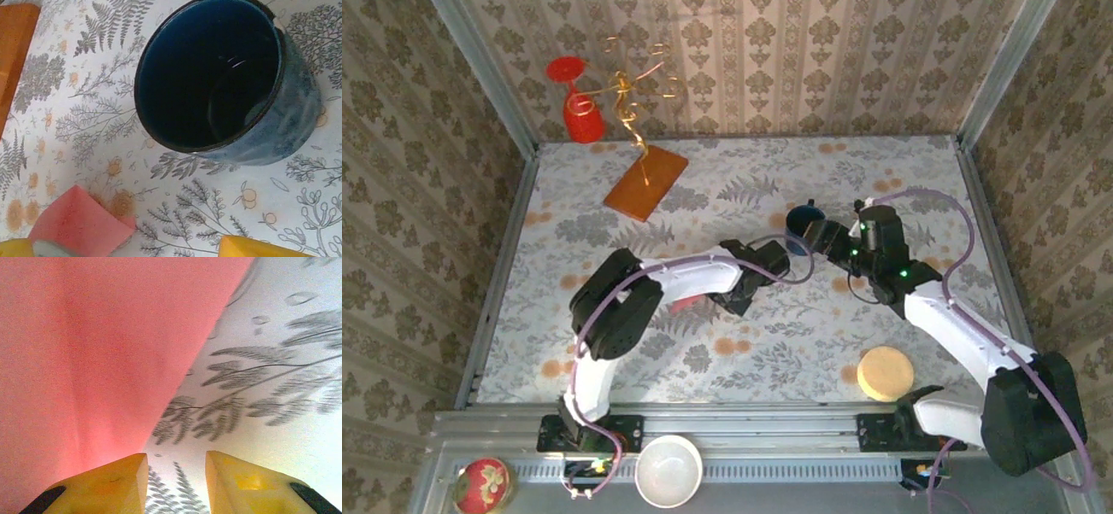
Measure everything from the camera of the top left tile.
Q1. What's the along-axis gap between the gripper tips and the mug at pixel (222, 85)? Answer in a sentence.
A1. Moving straight along its axis, the tool tip reaches the level of the mug at pixel (222, 85) after 17.0 cm.

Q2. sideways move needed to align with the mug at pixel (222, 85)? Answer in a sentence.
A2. I need to move sideways to line up with the mug at pixel (222, 85), and the move is 7.6 cm right.

